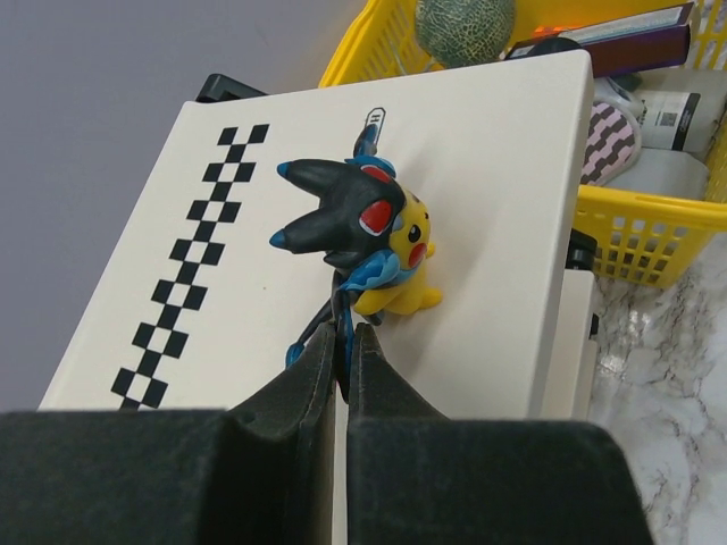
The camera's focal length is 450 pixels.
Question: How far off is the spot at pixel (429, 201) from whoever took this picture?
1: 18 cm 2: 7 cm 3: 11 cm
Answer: 1

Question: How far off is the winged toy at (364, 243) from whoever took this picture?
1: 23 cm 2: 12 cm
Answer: 2

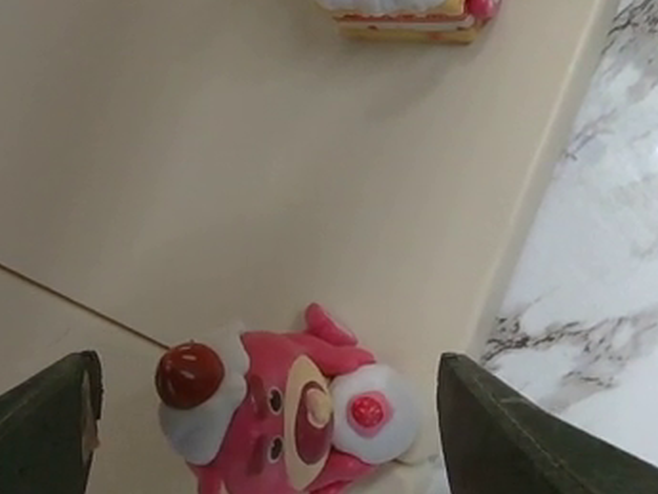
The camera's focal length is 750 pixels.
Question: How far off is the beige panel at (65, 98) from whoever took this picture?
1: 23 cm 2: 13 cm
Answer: 1

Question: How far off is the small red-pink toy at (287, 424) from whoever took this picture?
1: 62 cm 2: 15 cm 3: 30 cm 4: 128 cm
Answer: 2

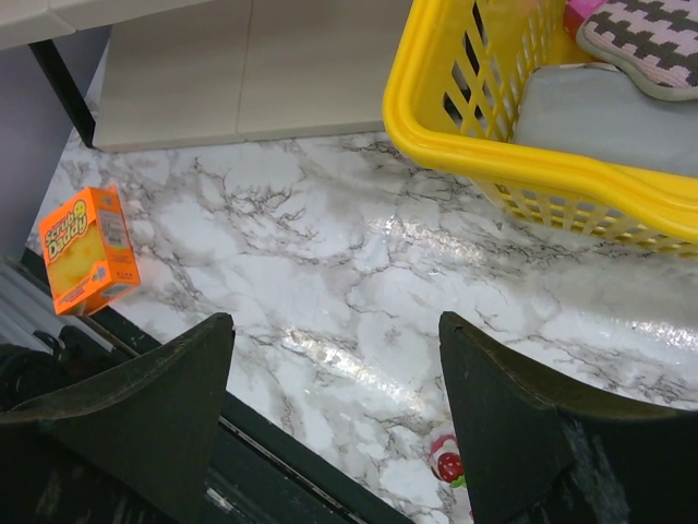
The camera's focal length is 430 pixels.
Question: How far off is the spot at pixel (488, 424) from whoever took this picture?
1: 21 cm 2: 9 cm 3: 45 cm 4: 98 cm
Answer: 2

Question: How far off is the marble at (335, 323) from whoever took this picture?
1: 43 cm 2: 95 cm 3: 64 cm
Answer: 1

